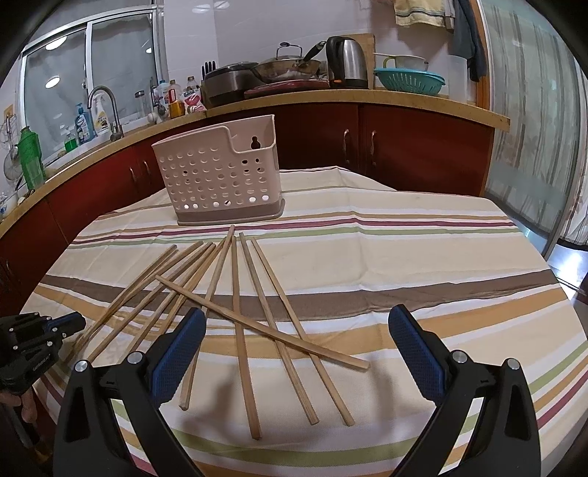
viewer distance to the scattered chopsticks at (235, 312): 197 millimeters
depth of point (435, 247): 240 millimeters
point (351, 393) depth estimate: 131 millimeters
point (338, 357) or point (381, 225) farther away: point (381, 225)
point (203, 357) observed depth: 163 millimeters
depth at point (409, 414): 109 millimeters
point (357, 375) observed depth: 142 millimeters
